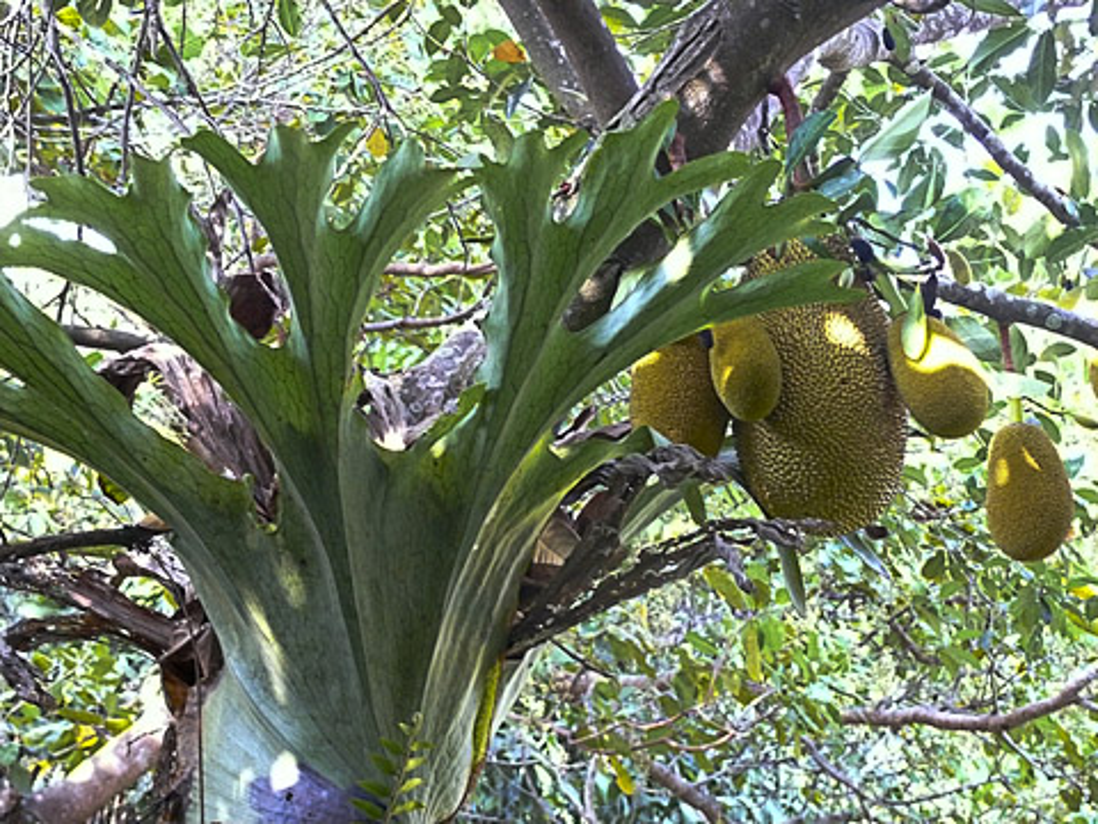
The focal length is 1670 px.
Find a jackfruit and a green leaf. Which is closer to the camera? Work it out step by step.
Jackfruit: pixel (826, 413), depth ≈ 215.1 cm
Green leaf: pixel (1044, 67), depth ≈ 261.6 cm
Depths: 215.1 < 261.6
Closer to the camera: jackfruit
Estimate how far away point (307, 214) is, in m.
1.845
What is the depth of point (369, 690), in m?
1.902
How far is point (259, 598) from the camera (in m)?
1.905
